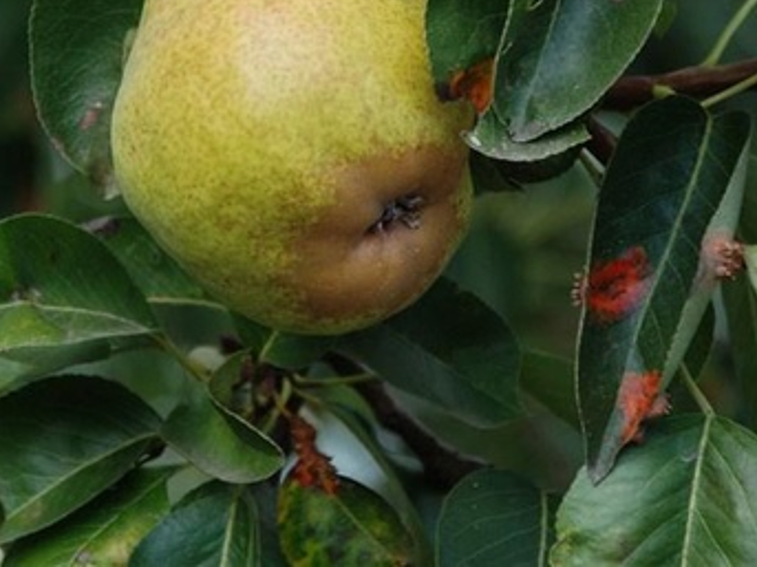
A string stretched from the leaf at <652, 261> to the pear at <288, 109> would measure 3 inches.
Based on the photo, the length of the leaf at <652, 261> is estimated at 3 inches.
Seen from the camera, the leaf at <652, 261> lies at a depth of 20 inches.
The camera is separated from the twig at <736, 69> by 22 inches.
